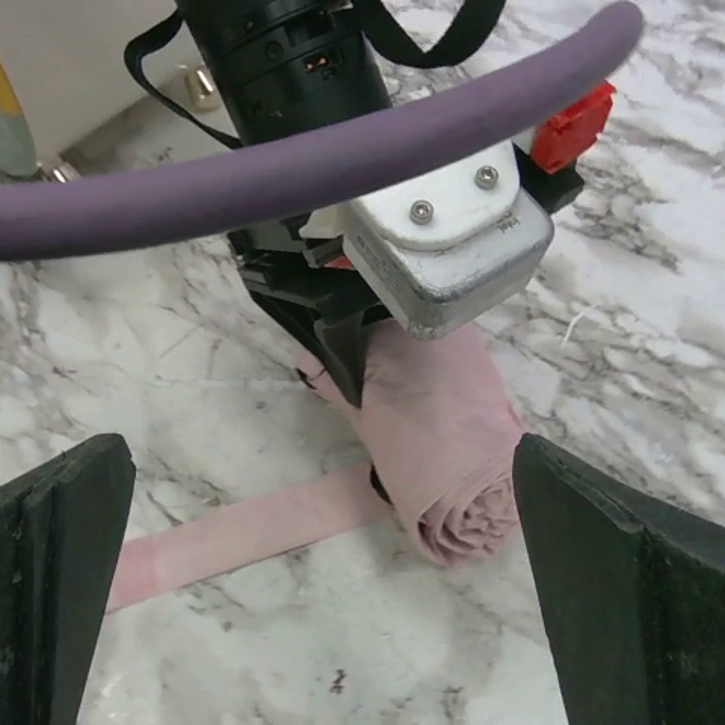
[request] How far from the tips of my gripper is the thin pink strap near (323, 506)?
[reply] Approx. 0.169 m
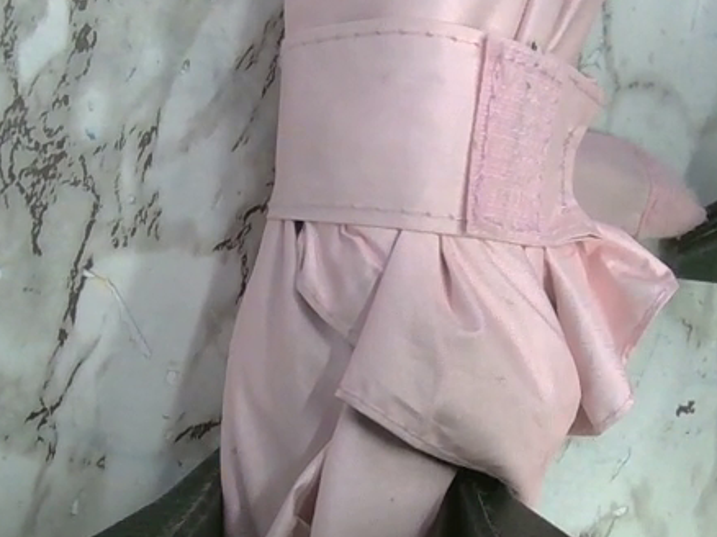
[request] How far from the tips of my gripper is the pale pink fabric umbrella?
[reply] Approx. 0.063 m
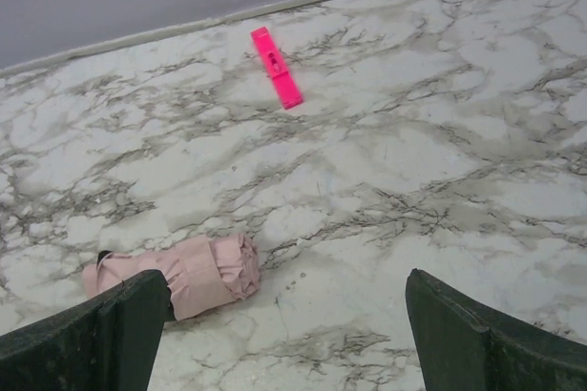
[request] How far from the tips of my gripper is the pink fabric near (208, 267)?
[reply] Approx. 0.234 m
